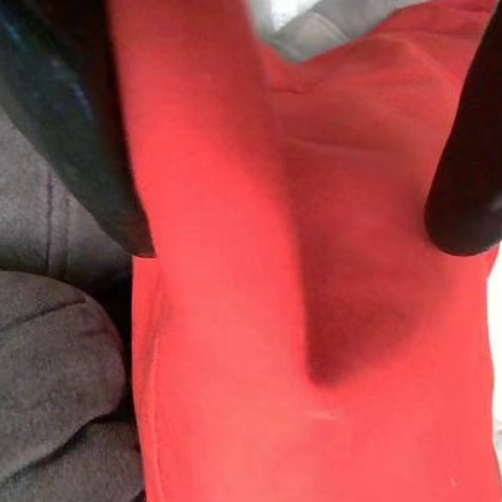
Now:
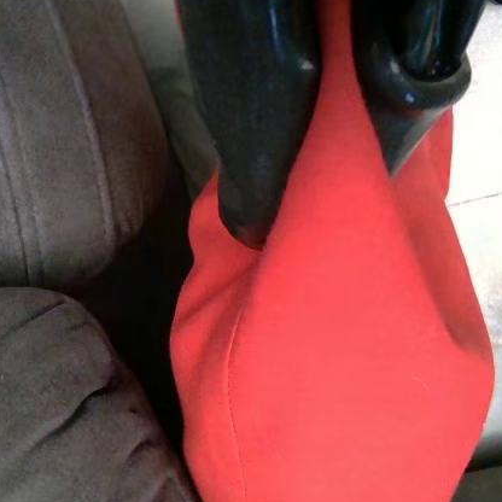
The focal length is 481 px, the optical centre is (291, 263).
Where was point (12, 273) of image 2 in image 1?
[31, 257]
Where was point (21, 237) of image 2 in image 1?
[49, 220]
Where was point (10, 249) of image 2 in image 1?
[34, 231]
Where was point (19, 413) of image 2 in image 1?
[0, 429]
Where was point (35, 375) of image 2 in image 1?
[30, 384]
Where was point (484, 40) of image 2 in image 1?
out of view
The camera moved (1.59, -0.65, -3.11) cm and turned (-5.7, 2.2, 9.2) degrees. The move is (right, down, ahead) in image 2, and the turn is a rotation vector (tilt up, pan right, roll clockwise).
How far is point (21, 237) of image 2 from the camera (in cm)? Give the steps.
In image 1: (49, 220)
Lens distortion: small
Without the rotation = (49, 220) rotated by (5.7, -2.2, -9.2) degrees = (15, 212)
Disparity in y = 212 - 237 = -25 px
Pixels from centre = 212 - 263 = -51 px
Depth = (focal length * move down - pixels from centre * move ahead) / disparity = (481 * (-0.65) - (-51) * (-3.11)) / (-25) = (-312.65 - 158.61) / (-25) = -471.26 / (-25) = 18.9 cm
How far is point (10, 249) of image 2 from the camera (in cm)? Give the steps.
In image 1: (34, 231)
Lens distortion: small
Without the rotation = (34, 231) rotated by (5.7, -2.2, -9.2) degrees = (2, 226)
Disparity in y = 226 - 249 = -23 px
Pixels from centre = 226 - 263 = -37 px
Depth = (focal length * move down - pixels from centre * move ahead) / disparity = (481 * (-0.65) - (-37) * (-3.11)) / (-23) = (-312.65 - 115.07) / (-23) = -427.72 / (-23) = 18.6 cm
